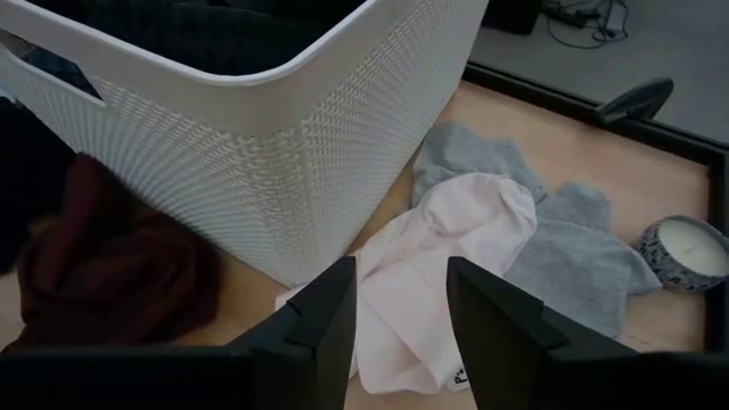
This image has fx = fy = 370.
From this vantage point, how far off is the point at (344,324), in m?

0.08

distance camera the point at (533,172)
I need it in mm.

389

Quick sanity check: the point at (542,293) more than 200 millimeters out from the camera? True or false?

True.

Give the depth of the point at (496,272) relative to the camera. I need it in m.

0.29

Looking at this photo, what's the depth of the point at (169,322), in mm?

266

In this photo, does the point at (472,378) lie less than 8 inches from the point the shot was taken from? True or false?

True.

